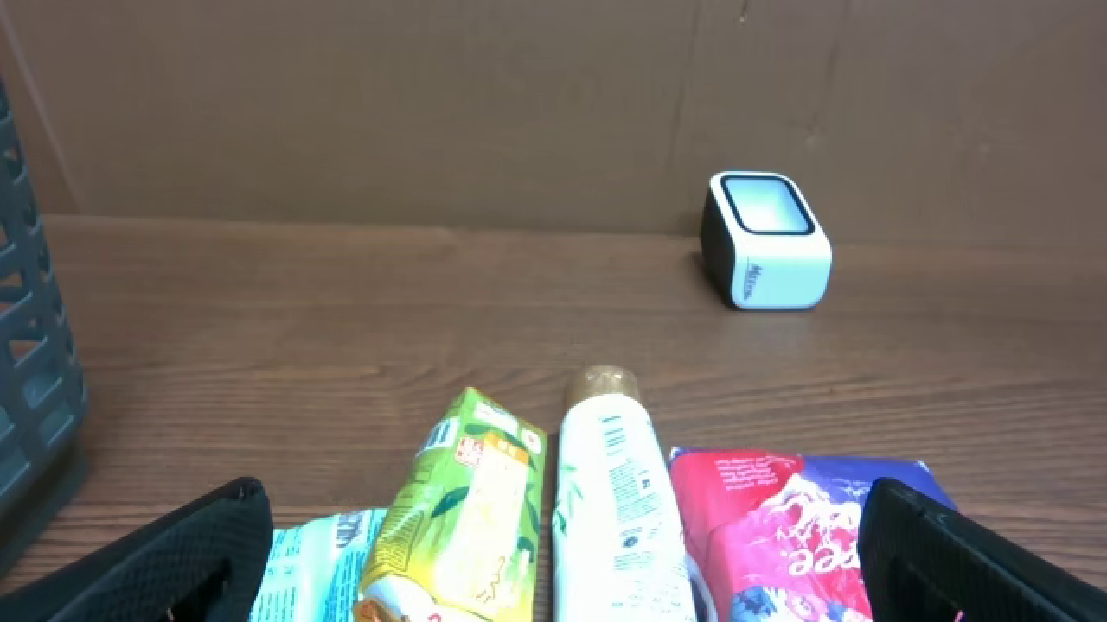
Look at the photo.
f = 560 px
Operator: distance the teal packet @ (313, 562) and the scanner @ (765, 239)
(Unit: mm)
Robot: My estimate is 409 millimeters.
Operator: Confirm or deny: the scanner @ (765, 239) is wider than 68 millimeters. (yes/no)
Robot: yes
